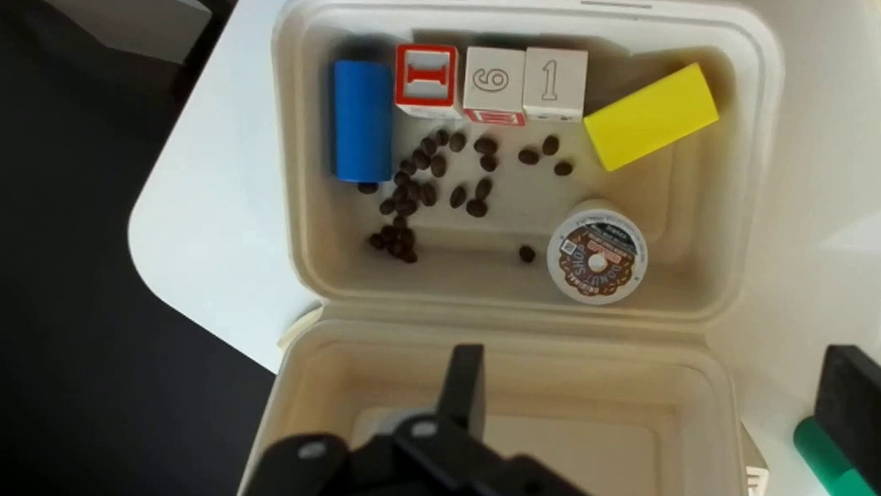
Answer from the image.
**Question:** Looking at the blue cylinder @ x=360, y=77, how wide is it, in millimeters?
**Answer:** It measures about 30 mm.

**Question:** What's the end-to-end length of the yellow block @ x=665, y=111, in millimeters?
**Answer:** 61 mm.

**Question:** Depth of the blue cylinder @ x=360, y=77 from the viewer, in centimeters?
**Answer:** The depth is 31.6 cm.

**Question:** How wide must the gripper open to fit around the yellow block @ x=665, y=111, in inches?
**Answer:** Best guess: 1.2 in.

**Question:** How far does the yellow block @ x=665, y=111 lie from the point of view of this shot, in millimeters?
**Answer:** Close to 306 mm.

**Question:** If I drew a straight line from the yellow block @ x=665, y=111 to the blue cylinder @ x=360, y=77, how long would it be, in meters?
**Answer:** Somewhere around 0.155 m.

